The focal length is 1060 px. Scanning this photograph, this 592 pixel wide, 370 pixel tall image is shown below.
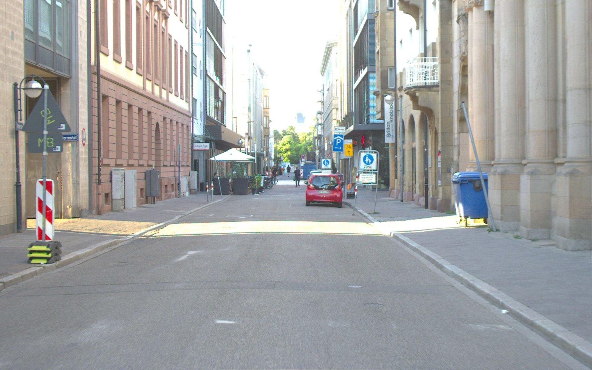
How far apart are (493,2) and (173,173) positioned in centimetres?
2714

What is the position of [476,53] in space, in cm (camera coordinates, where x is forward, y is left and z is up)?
(3138, -543, 378)

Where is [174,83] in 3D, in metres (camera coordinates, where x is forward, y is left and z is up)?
(52.99, 5.97, 4.88)

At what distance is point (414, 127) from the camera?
1820 inches

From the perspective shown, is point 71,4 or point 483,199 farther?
point 71,4

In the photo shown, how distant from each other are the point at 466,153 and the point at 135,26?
14220 mm

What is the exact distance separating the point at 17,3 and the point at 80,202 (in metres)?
9.08

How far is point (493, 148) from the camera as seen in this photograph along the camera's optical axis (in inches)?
1084

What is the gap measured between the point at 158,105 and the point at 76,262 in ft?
94.3

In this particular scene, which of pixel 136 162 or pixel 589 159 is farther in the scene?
pixel 136 162

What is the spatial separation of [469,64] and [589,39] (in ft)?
51.7

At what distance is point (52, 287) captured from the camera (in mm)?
14790

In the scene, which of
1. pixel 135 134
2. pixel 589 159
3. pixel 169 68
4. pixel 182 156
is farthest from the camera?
pixel 182 156

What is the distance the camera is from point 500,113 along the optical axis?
27.4 meters

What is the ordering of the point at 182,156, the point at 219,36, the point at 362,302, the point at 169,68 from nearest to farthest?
the point at 362,302, the point at 169,68, the point at 182,156, the point at 219,36

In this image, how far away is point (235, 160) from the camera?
230 ft

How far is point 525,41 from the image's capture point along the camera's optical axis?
23.8 metres

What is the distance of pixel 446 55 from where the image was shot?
36.9 metres

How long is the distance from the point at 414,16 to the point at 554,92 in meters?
26.2

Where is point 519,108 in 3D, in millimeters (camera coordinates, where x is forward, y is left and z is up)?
(23806, -5084, 1623)

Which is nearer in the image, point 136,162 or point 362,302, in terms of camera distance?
point 362,302

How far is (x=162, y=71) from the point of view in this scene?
47.8m

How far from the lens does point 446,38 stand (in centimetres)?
3696
